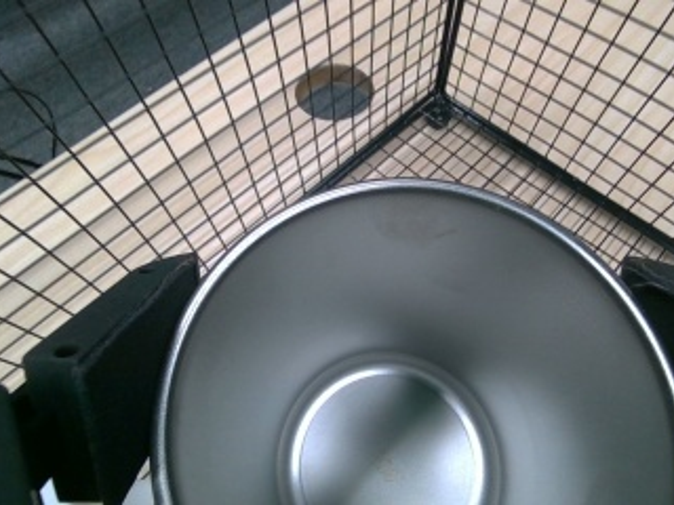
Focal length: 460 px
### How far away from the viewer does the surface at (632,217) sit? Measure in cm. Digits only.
22.9

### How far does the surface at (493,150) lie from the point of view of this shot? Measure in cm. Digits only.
26.0

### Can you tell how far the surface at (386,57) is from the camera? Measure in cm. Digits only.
30.4

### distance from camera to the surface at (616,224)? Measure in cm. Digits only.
23.3

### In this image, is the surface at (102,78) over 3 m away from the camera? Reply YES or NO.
NO

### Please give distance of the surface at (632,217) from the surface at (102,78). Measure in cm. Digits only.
132.8

